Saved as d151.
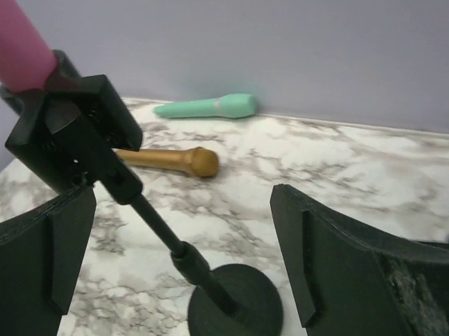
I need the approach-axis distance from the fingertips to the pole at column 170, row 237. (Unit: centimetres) 2.3 centimetres
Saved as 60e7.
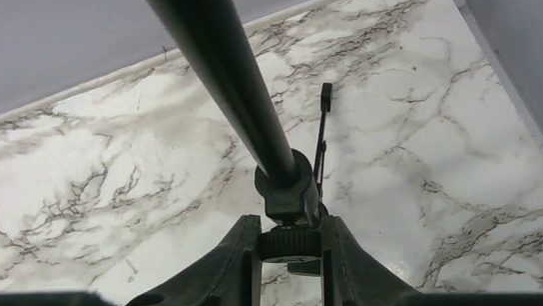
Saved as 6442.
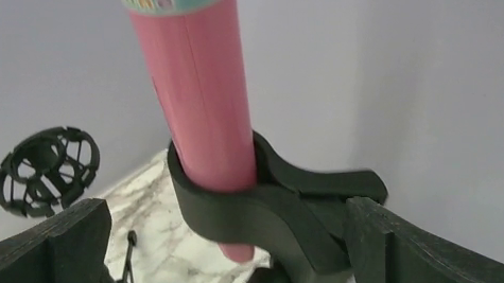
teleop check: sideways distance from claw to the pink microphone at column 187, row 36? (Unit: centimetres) Left 1.0 centimetres
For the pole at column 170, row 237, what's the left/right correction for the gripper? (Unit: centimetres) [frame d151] Left 1.3 centimetres
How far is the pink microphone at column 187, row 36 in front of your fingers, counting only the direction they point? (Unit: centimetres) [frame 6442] 2.6 centimetres
